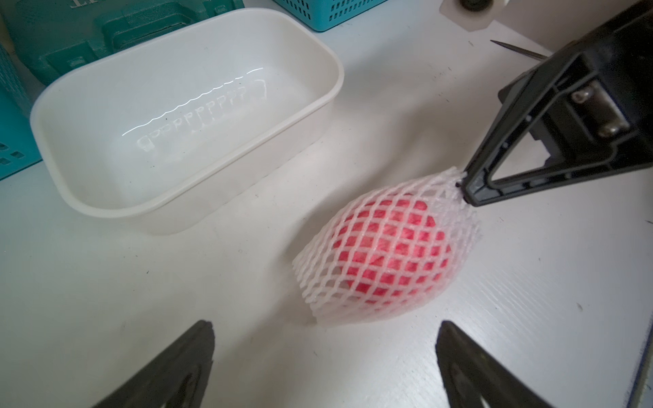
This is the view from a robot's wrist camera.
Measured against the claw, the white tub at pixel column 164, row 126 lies left.
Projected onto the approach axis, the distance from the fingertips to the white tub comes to 200 mm.
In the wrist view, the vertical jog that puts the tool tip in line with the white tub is 44 mm up.
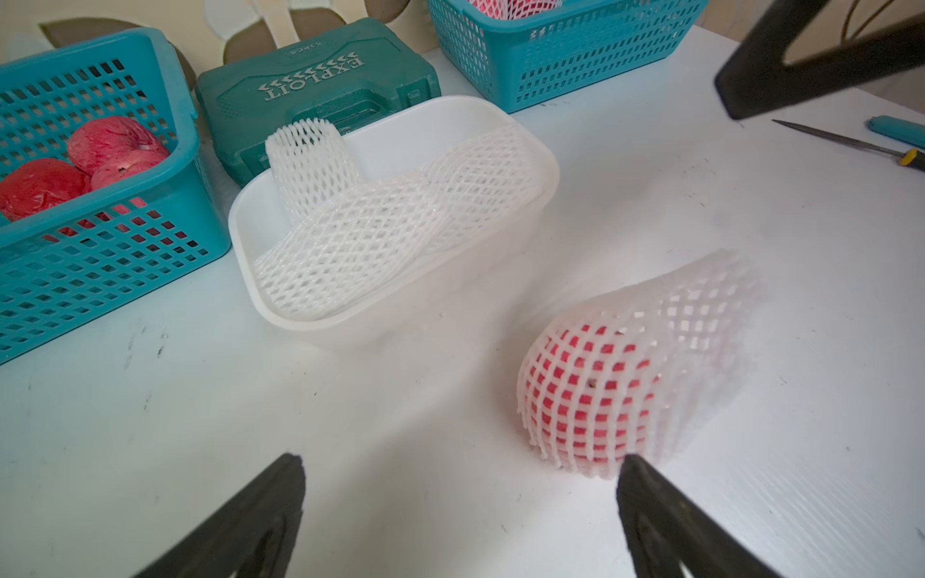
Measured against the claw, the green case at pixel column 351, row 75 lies left.
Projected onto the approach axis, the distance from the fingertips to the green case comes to 362 mm.
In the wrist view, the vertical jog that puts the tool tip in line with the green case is 123 mm up.
